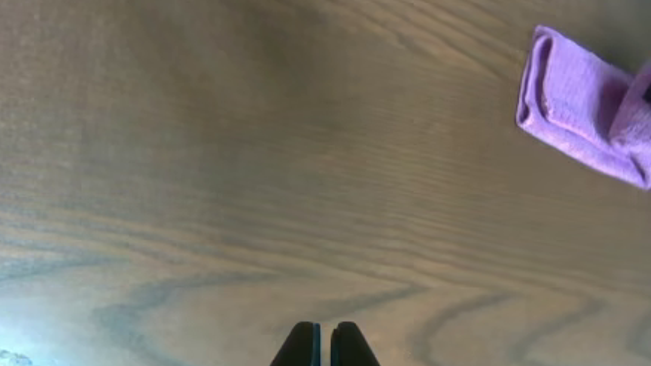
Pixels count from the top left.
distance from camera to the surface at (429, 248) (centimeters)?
Approximately 36.7 centimeters.
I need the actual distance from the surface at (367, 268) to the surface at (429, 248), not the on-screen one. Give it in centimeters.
Approximately 5.5 centimeters.
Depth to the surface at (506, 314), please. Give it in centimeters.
Approximately 38.9 centimeters.
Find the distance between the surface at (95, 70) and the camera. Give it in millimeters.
Approximately 287 millimeters.
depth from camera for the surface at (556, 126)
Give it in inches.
Approximately 16.6 inches.
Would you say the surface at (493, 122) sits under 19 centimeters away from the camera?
Nope.
